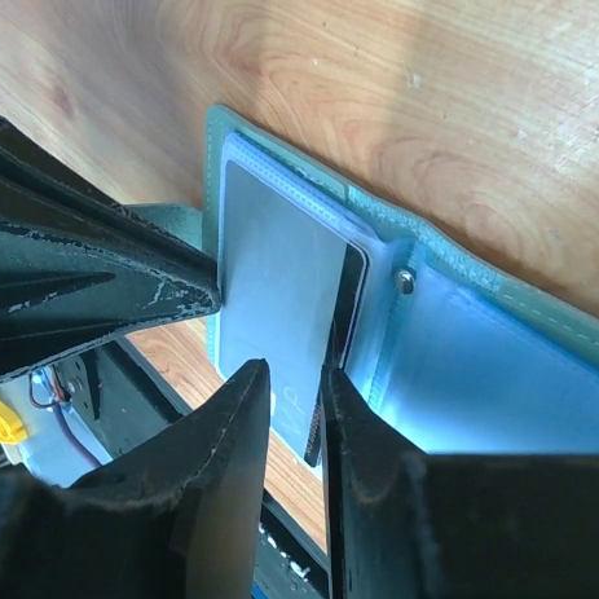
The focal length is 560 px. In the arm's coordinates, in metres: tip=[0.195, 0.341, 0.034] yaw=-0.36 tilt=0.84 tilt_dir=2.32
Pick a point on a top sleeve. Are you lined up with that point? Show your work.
Top sleeve: at (283, 278)
Going straight down, the gripper lands at: (345, 343)
Error right in the image ~ -0.015 m
Error up in the image ~ 0.019 m
Image right, in the arm's axes = (cos(yaw), sin(yaw)) = (cos(-0.36), sin(-0.36)) = (0.936, -0.352)
Image up, in the arm's axes = (-sin(yaw), cos(yaw)) = (0.352, 0.936)
Move = error right * image right + error up * image up = -0.015 * (0.936, -0.352) + 0.019 * (0.352, 0.936) = (-0.007, 0.023) m
Goal = tip + move = (0.195, 0.341) + (-0.007, 0.023) = (0.188, 0.364) m
Distance to move = sqrt((-0.007)**2 + 0.023**2) = 0.024 m
Lined up (within 0.02 m)? 0.024 >= 0.02, so no
